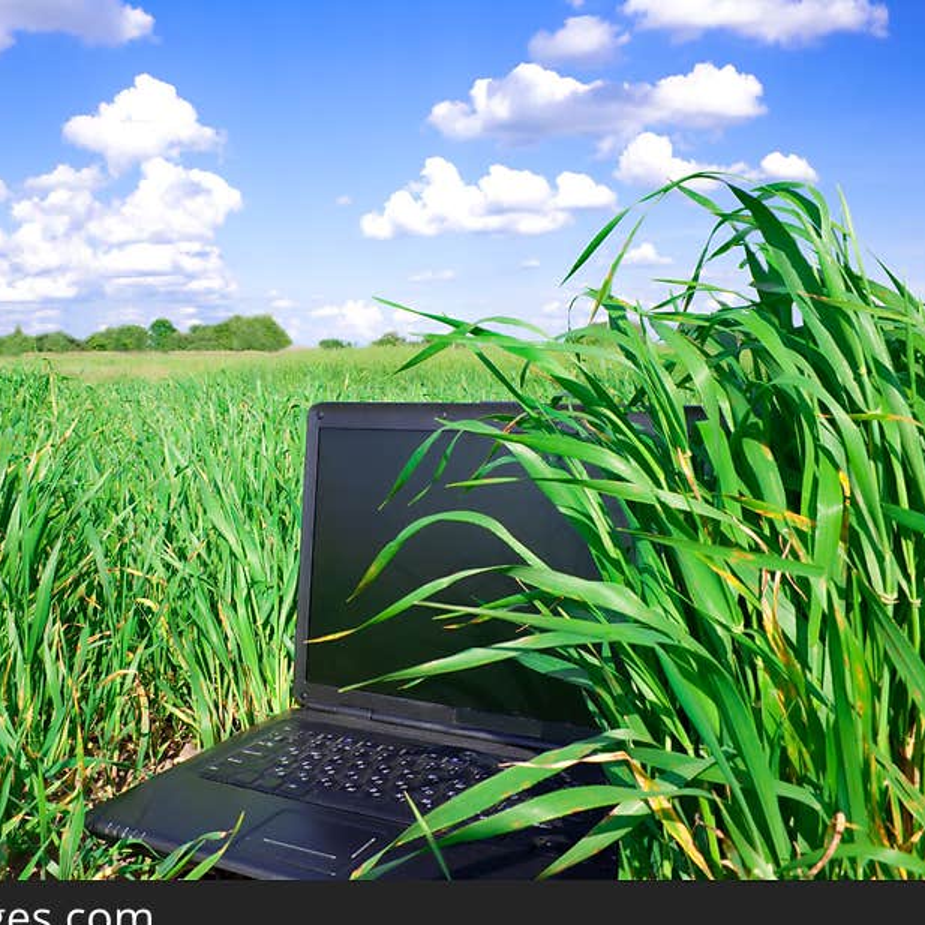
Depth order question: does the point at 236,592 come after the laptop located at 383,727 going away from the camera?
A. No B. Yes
B. Yes

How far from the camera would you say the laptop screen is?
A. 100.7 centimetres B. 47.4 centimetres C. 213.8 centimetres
A. 100.7 centimetres

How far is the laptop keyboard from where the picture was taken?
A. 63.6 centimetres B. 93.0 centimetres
B. 93.0 centimetres

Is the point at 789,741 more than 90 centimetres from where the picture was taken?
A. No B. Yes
A. No

